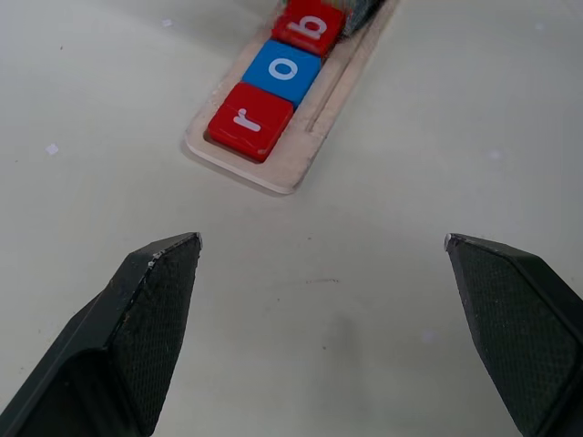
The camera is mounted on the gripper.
Seen from the camera, the wooden tray at (338, 86) lies at a depth of 17.7 centimeters.
As for pixel (144, 275) and pixel (199, 108), the farther away is pixel (199, 108).
The actual distance between pixel (199, 108) and the wooden tray at (338, 86) is close to 6.8 centimeters.
The z-distance from the camera to pixel (46, 165) is 16.0 centimeters.
The camera is separated from pixel (195, 172) by 16.0 centimeters.
From pixel (465, 289) to pixel (46, 165) it is 17.5 centimeters.
